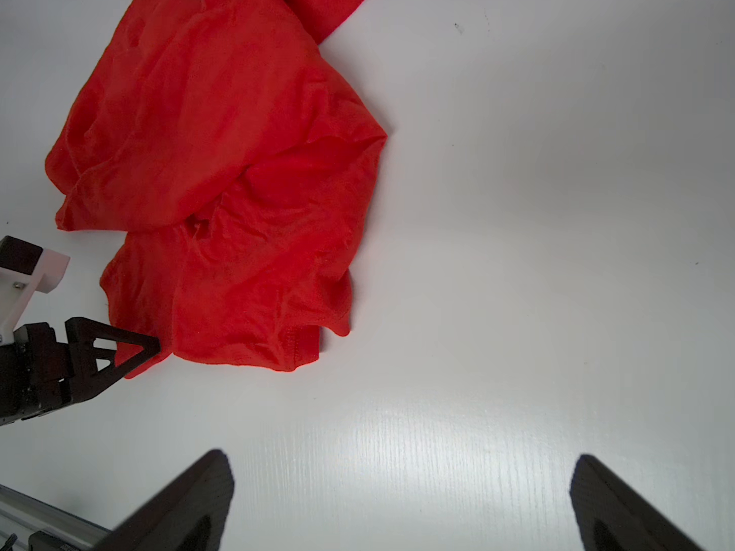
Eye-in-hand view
**Question:** Give me the range from the camera to the red cloth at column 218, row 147.
**Answer:** Around 11.7 in.

**Question:** wrist view, how much up or down to line the jaws with the red cloth?
**Answer:** 2.1 in up.

**Question:** Where does the red cloth sit, left or right, with respect to the gripper?
**Answer:** Left.

